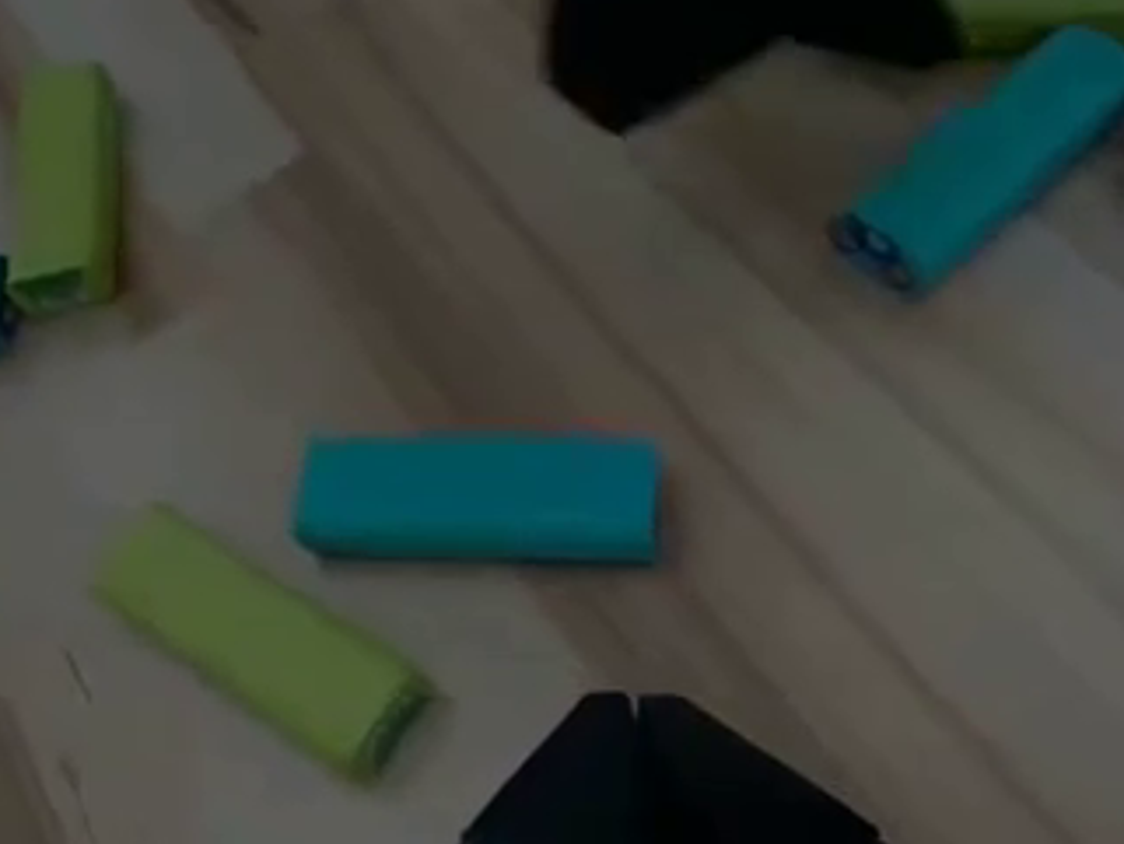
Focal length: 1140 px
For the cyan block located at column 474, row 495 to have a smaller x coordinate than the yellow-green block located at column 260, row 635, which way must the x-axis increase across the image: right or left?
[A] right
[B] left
B
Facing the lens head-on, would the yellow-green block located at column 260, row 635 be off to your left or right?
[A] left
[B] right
B
